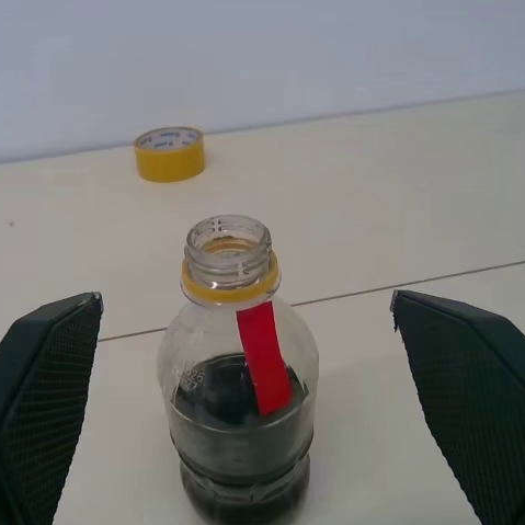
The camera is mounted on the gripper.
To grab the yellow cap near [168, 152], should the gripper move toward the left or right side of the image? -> Left
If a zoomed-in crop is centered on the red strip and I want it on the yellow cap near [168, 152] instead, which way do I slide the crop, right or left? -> Left
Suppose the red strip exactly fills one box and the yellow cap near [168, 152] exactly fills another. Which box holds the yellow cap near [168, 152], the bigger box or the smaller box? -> The bigger box
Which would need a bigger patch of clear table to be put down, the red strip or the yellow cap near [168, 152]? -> The yellow cap
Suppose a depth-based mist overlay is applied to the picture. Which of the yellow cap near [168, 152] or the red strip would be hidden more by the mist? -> The yellow cap
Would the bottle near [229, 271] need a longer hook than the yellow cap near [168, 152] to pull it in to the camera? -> No
